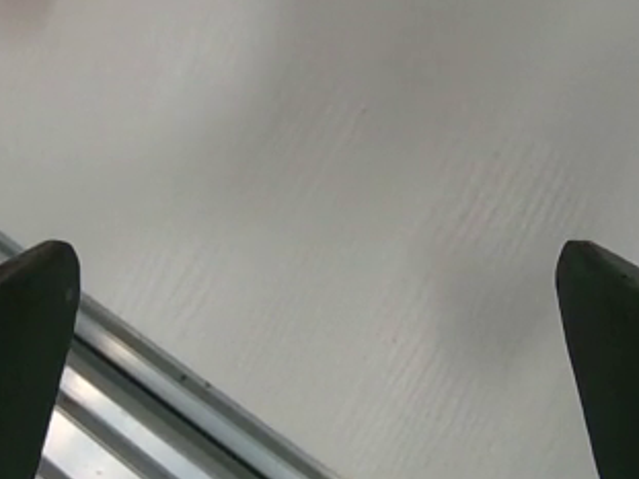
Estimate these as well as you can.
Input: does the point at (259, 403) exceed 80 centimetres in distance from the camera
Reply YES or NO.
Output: NO
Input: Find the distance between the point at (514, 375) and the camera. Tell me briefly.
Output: 29.2 centimetres from the camera.
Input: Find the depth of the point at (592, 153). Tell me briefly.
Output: Close to 28.2 centimetres.
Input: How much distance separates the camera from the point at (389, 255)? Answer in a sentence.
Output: It's roughly 30.9 centimetres from the lens.
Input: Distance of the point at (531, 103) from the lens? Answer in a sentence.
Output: It's roughly 28.9 centimetres from the lens.
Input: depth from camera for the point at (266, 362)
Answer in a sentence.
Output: I'd estimate 32.7 centimetres.
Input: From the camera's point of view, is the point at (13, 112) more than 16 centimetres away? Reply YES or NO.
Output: YES
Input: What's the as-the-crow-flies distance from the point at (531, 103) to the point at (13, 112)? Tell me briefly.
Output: Roughly 23.6 centimetres.
